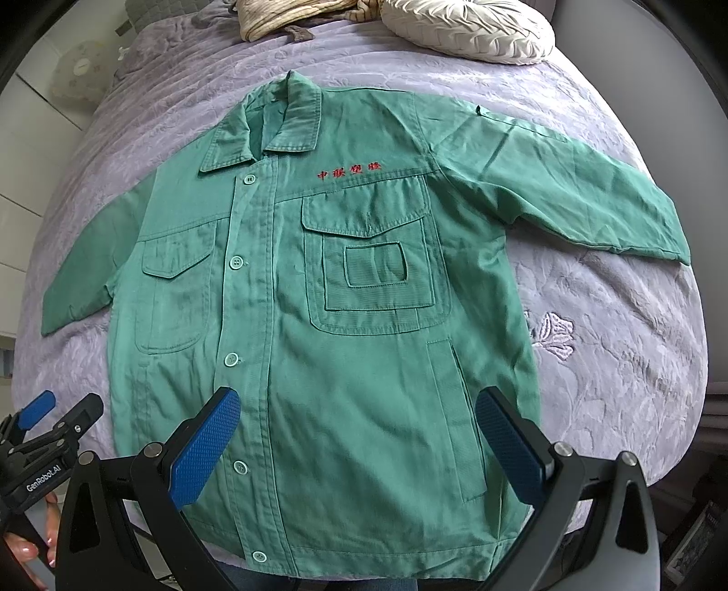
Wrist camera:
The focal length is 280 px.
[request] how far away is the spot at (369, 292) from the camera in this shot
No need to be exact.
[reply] About 24 cm
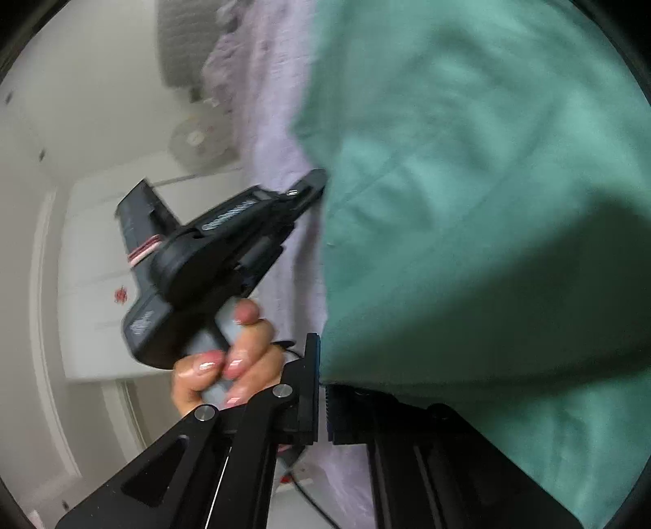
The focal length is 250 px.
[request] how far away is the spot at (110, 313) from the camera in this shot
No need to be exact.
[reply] About 141 cm
